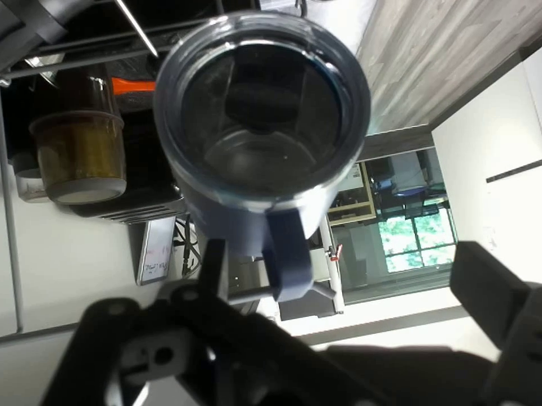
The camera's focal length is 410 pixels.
I want the depth gap: how far behind pixel (x=529, y=17) is pixel (x=382, y=325)?
2.60 metres
Estimate the camera's range to pixel (x=476, y=42).
3.39 metres
Please tell me the depth of pixel (x=426, y=322) as seen from the camera.
5.57 metres
Which one's nearer, the blue cup at (x=265, y=113) or pixel (x=436, y=198)?
The blue cup at (x=265, y=113)
Out of pixel (x=389, y=190) and pixel (x=222, y=42), which is closer in?
Pixel (x=222, y=42)
what is distance between pixel (x=382, y=325) and the blue cup at (x=265, y=113)
5.97 metres
